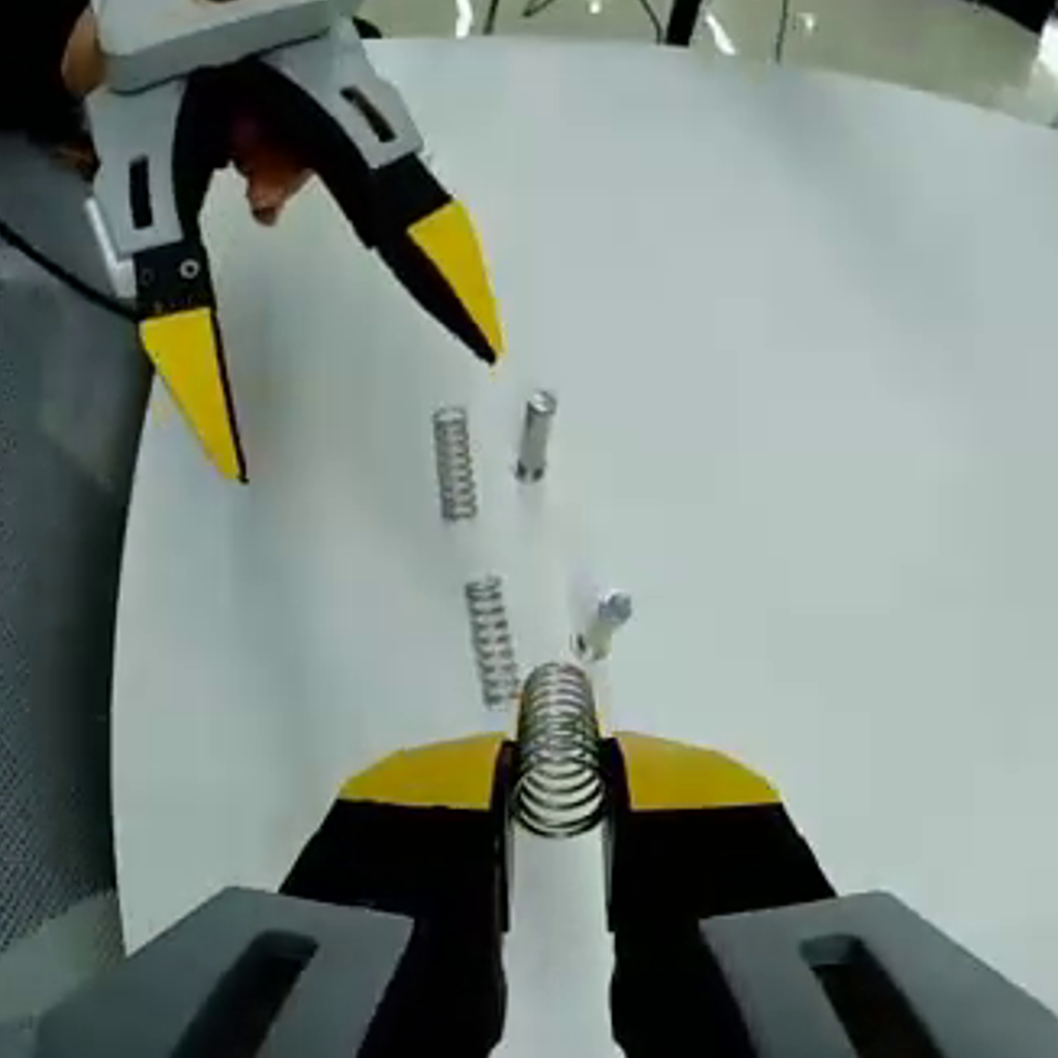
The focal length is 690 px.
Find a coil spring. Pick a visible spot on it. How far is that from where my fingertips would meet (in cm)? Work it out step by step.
Where the fingertips would meet: pixel (553, 761), depth ≈ 12.5 cm
Coil spring: pixel (483, 596), depth ≈ 28.5 cm
Forward = object depth - fingertip depth = 28.5 - 12.5 = 16.0 cm
Right of the fingertips ≈ -2.5 cm
Down from the fingertips ≈ 0.1 cm
Distance = √(forward² + right² + down²) = √(16.0² + (-2.5)² + 0.1²) = 16.2 cm
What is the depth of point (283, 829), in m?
0.226
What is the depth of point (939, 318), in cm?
40.7
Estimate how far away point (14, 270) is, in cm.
25.2
